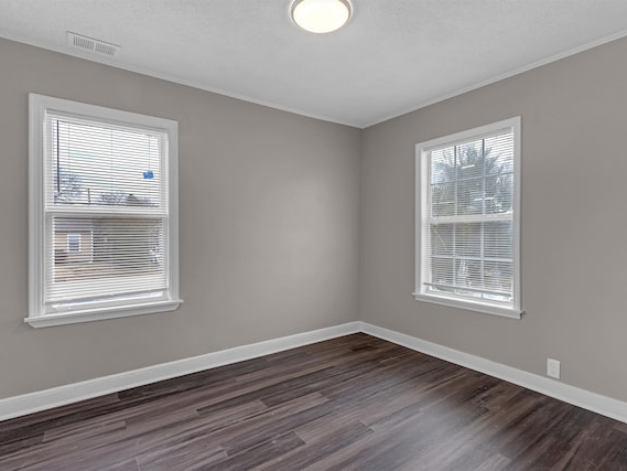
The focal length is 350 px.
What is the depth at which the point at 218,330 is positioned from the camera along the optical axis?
3407 millimetres

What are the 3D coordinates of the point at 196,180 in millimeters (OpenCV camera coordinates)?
(-1077, -510, 3256)

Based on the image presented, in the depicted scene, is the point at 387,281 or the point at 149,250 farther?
the point at 387,281

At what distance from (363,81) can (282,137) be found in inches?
42.4

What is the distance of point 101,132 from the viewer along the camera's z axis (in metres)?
2.85

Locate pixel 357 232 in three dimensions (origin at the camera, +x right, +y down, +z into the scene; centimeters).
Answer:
(58, -4, 452)

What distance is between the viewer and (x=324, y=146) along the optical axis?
164 inches

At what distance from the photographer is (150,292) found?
3075 mm

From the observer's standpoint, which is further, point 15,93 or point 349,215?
point 349,215

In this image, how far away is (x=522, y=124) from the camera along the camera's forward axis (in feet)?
9.44

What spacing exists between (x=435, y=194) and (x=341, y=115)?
144 centimetres

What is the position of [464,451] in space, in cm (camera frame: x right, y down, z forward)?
(90, 128, 205)

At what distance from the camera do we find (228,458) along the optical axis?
2.03 m

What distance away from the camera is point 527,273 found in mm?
2854

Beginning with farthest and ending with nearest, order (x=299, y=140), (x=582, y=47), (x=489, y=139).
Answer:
(x=299, y=140), (x=489, y=139), (x=582, y=47)

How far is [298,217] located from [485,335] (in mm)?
2225

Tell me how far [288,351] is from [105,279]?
190cm

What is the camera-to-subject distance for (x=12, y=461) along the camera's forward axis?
202 cm

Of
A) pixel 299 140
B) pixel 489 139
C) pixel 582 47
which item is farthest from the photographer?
pixel 299 140

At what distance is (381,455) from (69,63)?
137 inches

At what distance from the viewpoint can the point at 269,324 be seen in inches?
147

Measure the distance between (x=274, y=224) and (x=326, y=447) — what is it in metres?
2.23

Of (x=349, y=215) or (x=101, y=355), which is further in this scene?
(x=349, y=215)
